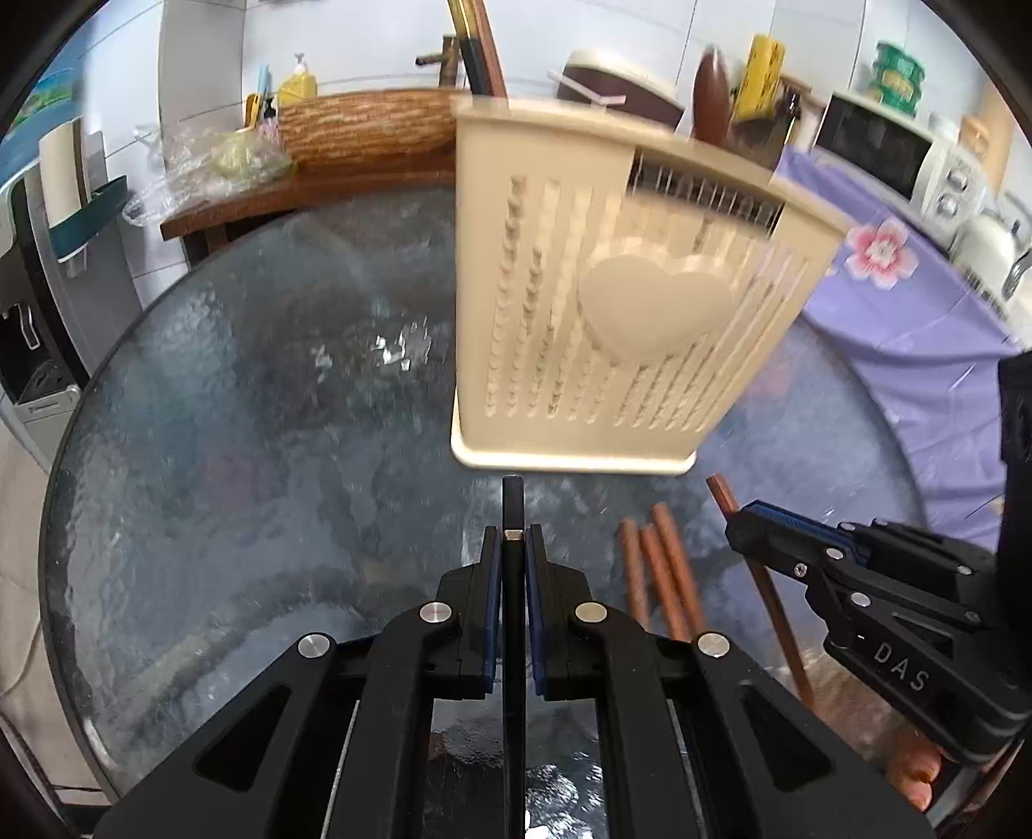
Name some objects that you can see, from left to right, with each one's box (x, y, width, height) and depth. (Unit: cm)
woven brown basket: [280, 88, 182, 78]; 45.2 cm
beige plastic utensil holder: [452, 98, 397, 376]; 11.6 cm

